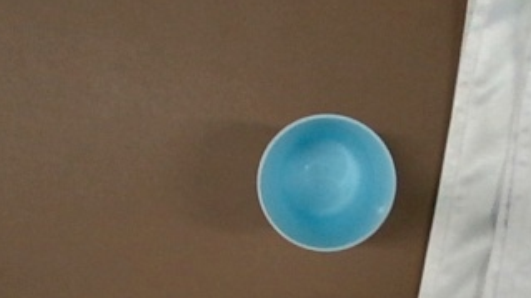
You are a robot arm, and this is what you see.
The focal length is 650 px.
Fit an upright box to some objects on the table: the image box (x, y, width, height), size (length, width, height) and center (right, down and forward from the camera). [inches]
- blue bowl: [258, 115, 138, 136]; [3.1, 3.1, 2.5]; [1.4, 0.8, 16.1] in

